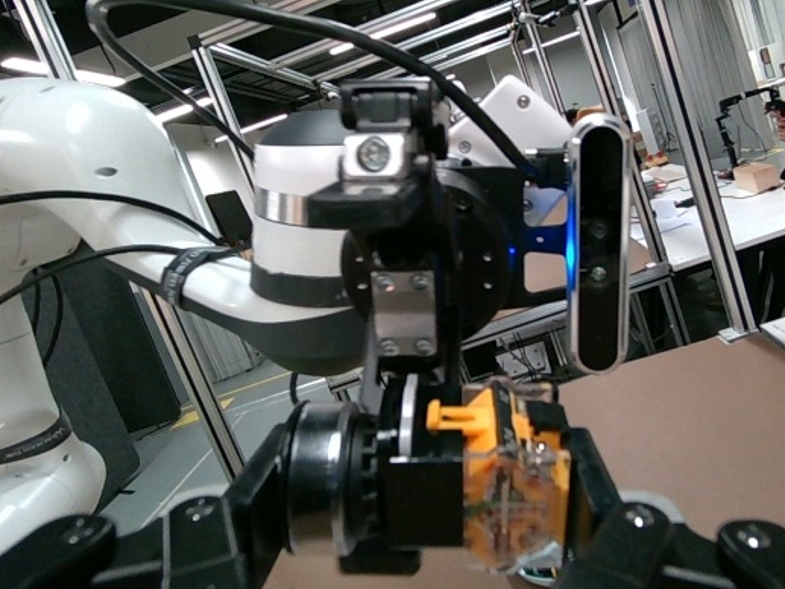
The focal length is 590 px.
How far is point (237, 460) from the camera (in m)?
1.362
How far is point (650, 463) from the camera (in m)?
0.923
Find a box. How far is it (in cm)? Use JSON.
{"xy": [753, 176], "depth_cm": 247.9}
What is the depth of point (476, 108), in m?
0.229
